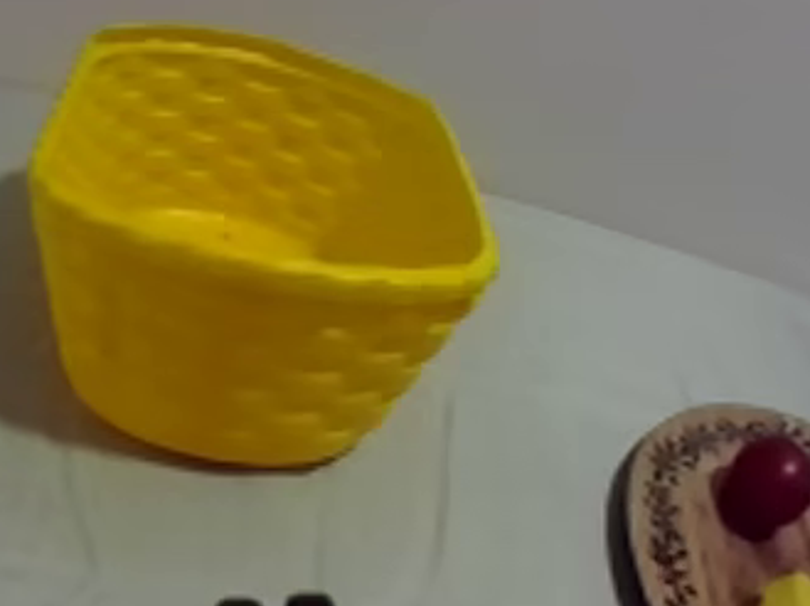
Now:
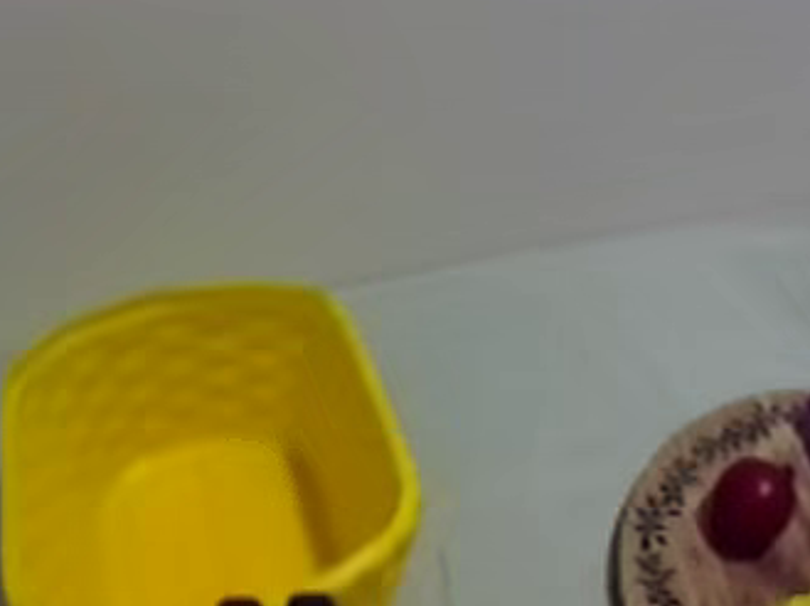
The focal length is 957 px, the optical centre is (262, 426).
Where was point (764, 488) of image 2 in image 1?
[789, 468]
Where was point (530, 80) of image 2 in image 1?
[665, 56]
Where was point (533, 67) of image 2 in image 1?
[671, 46]
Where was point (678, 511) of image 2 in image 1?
[693, 465]
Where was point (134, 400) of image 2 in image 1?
[193, 140]
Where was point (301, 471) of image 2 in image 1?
hidden
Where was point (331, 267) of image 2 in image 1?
hidden
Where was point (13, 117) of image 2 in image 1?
out of view
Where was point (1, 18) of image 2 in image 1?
out of view
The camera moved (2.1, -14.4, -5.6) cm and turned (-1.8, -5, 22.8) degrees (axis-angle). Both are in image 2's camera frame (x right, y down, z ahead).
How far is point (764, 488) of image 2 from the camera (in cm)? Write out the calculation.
Match in image 1: (789, 468)
Lens distortion: too large to triangulate
Estimated depth ≈ 47.6 cm
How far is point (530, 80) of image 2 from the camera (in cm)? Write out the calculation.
Match in image 1: (665, 56)
Lens distortion: too large to triangulate
Estimated depth ≈ 64.7 cm
